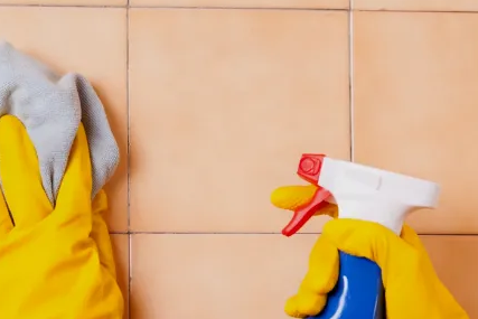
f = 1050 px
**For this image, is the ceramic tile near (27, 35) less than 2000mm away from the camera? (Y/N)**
Y.

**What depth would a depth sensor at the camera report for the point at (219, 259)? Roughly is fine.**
914mm.

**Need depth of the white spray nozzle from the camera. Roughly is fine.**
776mm.

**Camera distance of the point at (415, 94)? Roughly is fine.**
927mm.

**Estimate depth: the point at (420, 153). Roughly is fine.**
925mm.

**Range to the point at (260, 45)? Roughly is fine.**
922mm.

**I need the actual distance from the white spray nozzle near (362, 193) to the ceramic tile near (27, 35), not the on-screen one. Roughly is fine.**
324mm.

